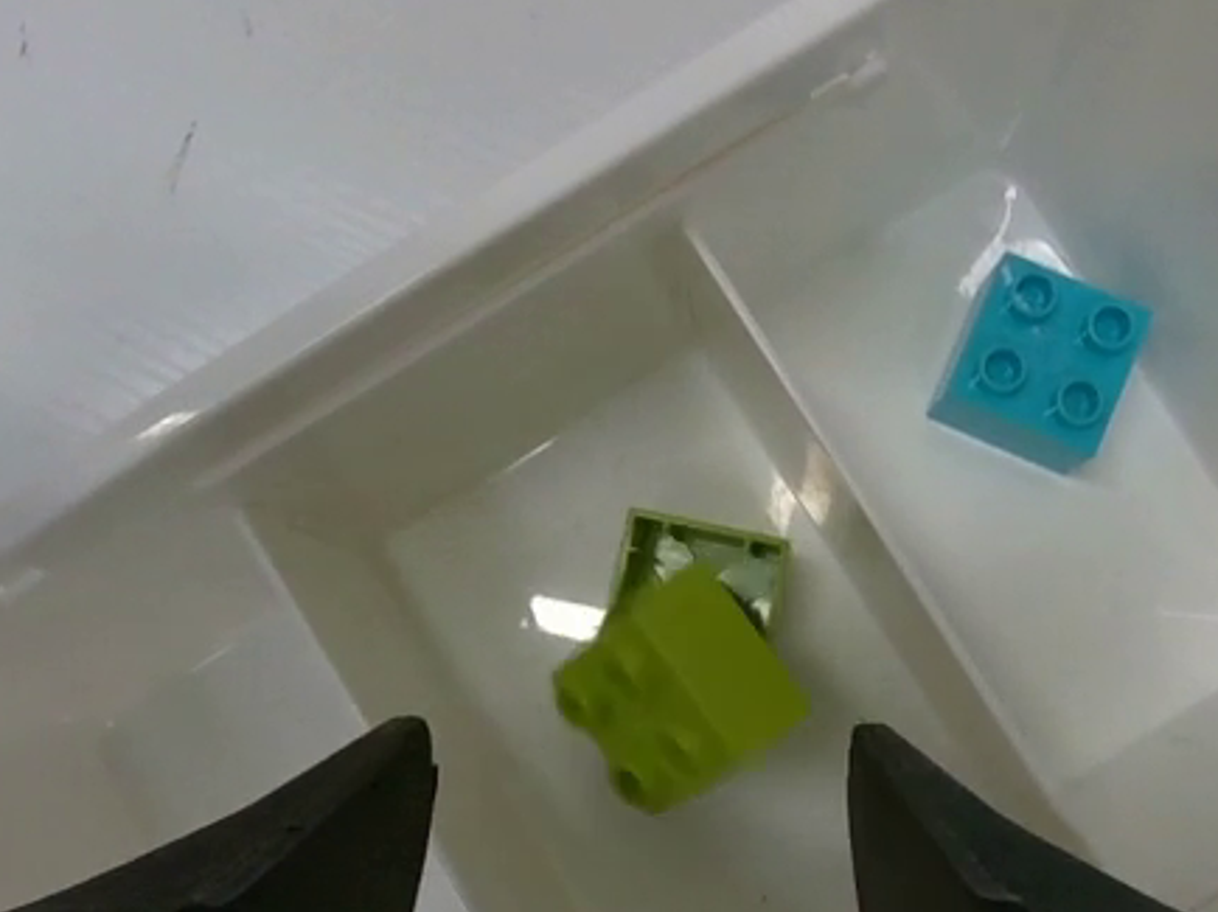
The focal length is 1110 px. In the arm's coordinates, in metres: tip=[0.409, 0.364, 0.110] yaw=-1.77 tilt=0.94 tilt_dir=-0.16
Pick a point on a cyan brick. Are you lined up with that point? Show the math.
Cyan brick: at (1045, 363)
Going straight down, the gripper lands at: (663, 733)
Offset right in the picture ≈ 0.072 m
Offset up in the picture ≈ 0.071 m
Picture right, in the arm's axes = (cos(yaw), sin(yaw)) = (cos(-1.77), sin(-1.77)) = (-0.198, -0.980)
Picture up, in the arm's axes = (-sin(yaw), cos(yaw)) = (0.980, -0.198)
Move = offset right × picture right + offset up × picture up = 0.072 × (-0.198, -0.980) + 0.071 × (0.980, -0.198) = (0.055, -0.085) m
Target = tip + move = (0.409, 0.364) + (0.055, -0.085) = (0.464, 0.279) m
Distance to move = √(0.055² + (-0.085)²) = 0.101 m
Lined up (within 0.02 m)? 0.101 ≥ 0.02, so no
